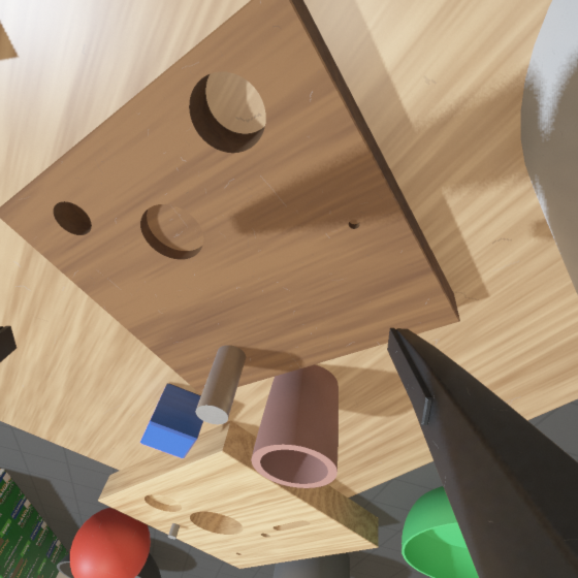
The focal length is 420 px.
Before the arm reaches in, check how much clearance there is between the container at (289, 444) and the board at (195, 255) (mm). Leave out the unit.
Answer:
10
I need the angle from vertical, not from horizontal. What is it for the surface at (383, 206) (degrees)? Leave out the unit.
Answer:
90
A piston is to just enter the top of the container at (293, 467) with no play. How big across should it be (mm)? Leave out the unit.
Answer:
35
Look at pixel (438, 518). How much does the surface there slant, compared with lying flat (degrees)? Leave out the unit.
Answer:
86
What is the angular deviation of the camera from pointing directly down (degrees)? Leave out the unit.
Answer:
41
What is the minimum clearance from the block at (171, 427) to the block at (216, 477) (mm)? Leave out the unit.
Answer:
14
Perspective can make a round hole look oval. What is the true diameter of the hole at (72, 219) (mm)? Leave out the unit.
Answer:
16
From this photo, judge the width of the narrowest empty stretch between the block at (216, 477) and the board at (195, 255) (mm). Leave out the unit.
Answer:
52
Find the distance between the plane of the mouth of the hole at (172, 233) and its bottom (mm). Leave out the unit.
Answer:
6
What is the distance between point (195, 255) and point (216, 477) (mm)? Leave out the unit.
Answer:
194
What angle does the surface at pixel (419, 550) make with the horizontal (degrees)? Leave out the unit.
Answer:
75
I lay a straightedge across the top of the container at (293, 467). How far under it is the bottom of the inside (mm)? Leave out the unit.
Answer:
49
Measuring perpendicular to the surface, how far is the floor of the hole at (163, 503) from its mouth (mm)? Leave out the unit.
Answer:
5
